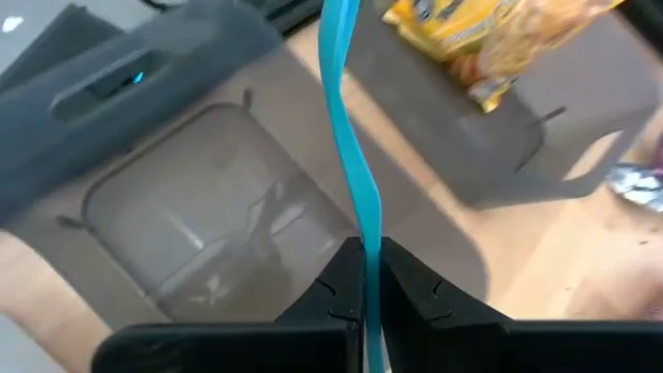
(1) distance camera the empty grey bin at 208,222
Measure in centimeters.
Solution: About 20.8 cm.
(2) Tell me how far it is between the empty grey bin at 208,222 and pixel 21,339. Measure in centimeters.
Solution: Estimated: 10.4 cm.
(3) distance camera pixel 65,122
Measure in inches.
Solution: Roughly 6.2 in from the viewpoint.
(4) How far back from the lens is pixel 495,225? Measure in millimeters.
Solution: Roughly 260 mm.
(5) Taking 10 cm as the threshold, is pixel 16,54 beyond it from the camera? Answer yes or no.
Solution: Yes.
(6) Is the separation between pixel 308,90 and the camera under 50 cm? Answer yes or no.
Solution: Yes.
